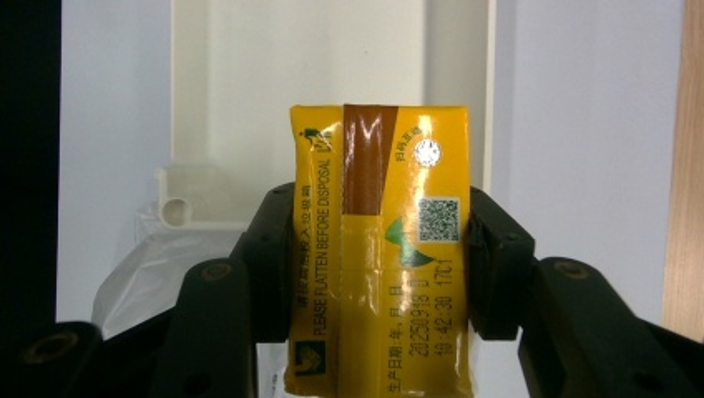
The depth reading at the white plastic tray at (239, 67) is 281mm.
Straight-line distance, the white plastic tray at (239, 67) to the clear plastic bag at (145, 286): 172mm.
